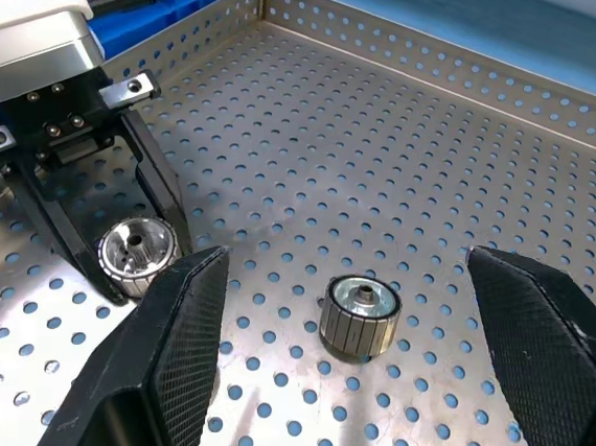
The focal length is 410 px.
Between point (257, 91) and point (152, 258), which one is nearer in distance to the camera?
point (152, 258)

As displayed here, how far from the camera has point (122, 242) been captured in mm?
199

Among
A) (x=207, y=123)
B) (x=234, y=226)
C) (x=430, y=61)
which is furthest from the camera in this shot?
(x=430, y=61)

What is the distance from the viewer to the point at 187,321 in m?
0.073

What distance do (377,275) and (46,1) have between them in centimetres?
19.4

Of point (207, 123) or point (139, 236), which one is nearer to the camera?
point (139, 236)

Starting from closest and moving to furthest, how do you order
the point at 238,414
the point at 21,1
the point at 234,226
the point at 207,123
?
the point at 21,1 < the point at 238,414 < the point at 234,226 < the point at 207,123

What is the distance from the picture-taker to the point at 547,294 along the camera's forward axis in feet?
0.235

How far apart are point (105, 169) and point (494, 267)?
0.783 ft

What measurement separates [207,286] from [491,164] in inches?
11.09

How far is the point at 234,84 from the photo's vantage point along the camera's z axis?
0.329 meters

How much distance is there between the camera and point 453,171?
0.296 meters

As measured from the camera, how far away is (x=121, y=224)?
199mm

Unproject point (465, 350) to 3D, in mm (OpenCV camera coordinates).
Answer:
(88, 67, 215)

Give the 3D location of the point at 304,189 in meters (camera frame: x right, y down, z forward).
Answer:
(0.004, -0.022, 0.269)

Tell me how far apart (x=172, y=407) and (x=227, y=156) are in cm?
22.8

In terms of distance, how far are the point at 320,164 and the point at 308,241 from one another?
2.58 inches

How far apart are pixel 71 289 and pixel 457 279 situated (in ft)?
0.691

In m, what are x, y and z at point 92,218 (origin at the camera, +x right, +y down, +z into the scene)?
(-0.117, -0.002, 0.234)

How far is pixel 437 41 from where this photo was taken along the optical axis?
0.357 metres

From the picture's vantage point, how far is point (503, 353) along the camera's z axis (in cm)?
8.6

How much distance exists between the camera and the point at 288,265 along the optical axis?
0.233m

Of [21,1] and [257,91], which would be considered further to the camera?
[257,91]
